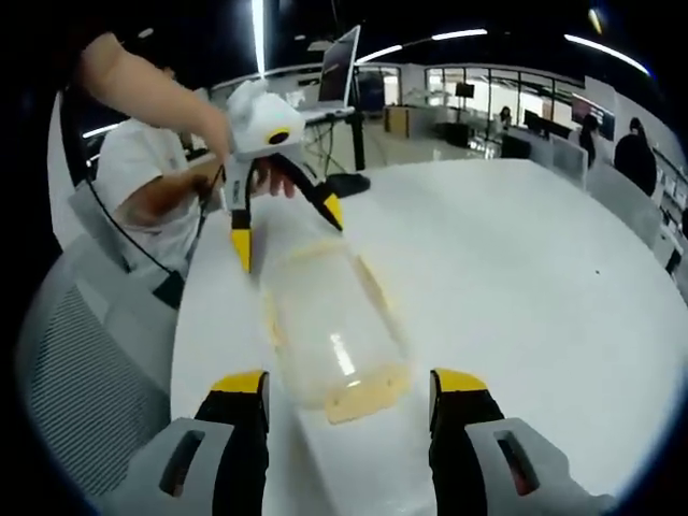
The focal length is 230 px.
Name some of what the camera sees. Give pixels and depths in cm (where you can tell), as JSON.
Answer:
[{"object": "chair", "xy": [86, 356]}, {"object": "laptop", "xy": [339, 65]}, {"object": "container", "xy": [333, 323], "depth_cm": 20.9}]

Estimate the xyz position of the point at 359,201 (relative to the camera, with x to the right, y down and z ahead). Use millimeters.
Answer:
(21, -113, 395)

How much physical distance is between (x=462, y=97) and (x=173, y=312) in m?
5.227

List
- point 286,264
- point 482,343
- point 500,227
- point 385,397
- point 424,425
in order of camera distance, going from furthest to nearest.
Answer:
point 500,227 > point 286,264 > point 482,343 > point 385,397 > point 424,425

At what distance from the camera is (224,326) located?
0.212 m

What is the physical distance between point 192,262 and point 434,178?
511 millimetres

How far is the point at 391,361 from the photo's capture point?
0.574 ft

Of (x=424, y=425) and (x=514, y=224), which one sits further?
(x=514, y=224)

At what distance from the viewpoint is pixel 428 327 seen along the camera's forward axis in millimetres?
196

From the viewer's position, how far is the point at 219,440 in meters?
0.044

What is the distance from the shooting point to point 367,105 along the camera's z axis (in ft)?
14.312

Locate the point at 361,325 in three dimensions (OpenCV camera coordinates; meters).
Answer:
(0.013, 0.056, 0.206)

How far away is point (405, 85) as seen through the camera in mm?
3780

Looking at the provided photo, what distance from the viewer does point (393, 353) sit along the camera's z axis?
0.181 meters

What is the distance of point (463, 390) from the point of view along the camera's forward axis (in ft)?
0.257

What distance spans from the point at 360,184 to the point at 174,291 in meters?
0.552

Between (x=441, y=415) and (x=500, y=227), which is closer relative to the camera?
(x=441, y=415)

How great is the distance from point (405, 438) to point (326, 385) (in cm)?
7.6
